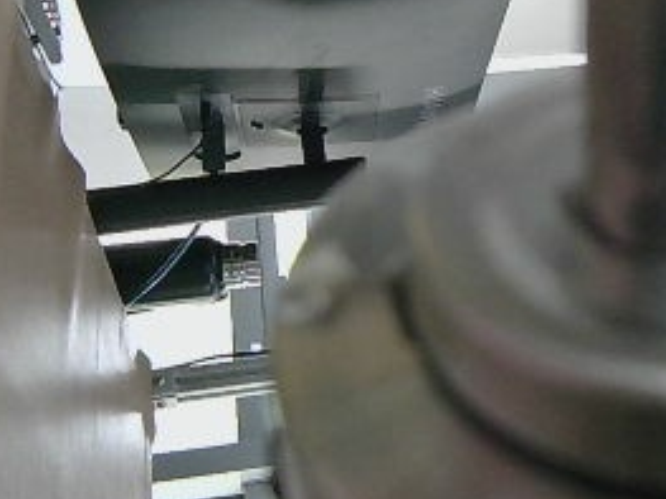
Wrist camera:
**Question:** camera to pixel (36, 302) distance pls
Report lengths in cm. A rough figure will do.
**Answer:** 77 cm

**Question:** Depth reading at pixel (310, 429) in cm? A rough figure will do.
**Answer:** 14 cm

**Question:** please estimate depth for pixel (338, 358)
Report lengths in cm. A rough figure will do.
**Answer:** 14 cm

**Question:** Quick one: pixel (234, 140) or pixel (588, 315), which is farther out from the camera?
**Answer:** Pixel (234, 140)

